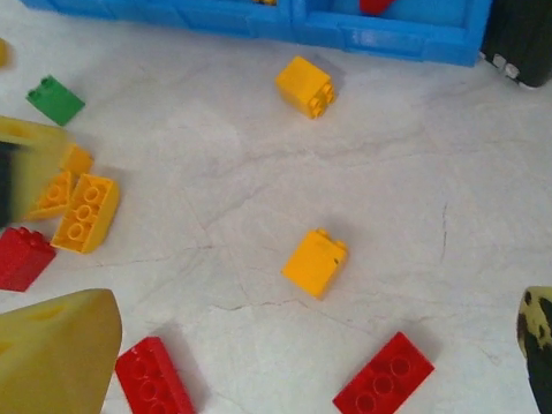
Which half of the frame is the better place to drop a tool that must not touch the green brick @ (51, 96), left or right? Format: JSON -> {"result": "right"}
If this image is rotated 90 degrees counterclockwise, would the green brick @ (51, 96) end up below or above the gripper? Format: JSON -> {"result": "below"}
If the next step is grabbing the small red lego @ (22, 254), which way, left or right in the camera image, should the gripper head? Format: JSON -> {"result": "left"}
